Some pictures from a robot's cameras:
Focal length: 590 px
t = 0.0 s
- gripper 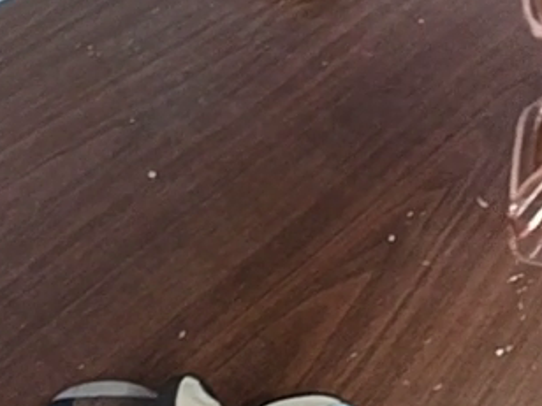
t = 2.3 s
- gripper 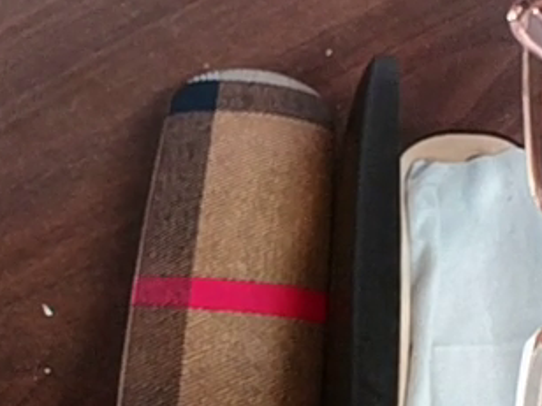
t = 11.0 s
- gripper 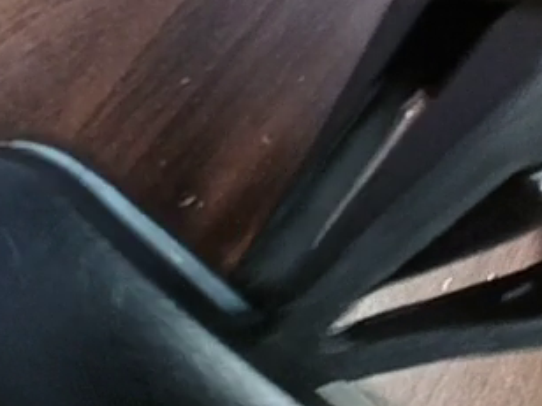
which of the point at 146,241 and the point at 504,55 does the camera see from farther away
I'd go with the point at 146,241.
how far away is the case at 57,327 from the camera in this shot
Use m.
Roughly 0.100 meters from the viewpoint.
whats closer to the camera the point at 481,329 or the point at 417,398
The point at 481,329.
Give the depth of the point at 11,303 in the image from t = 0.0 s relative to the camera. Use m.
It's roughly 0.309 meters from the lens.
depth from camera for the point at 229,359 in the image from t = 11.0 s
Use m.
It's about 0.104 meters away.
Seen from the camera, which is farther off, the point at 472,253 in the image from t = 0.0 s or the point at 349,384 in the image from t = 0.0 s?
The point at 472,253 in the image from t = 0.0 s lies farther out.
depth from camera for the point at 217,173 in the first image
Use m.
About 0.368 meters from the camera.
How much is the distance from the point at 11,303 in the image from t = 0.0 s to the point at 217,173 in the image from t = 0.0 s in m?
I get 0.147 meters.
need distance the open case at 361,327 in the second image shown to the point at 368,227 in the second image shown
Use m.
It's about 0.026 meters.
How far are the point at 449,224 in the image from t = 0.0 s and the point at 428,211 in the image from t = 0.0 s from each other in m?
0.015 meters
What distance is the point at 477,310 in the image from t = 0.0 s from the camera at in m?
0.306 meters, roughly.
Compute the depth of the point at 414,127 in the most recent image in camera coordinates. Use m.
Depth: 0.094 meters.
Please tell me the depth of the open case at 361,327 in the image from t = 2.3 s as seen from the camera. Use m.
Roughly 0.141 meters from the viewpoint.
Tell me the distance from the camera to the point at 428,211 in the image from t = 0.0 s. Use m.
It's 0.348 meters away.
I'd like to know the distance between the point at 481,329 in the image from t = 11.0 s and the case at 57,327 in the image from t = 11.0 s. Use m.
It's about 0.078 meters.
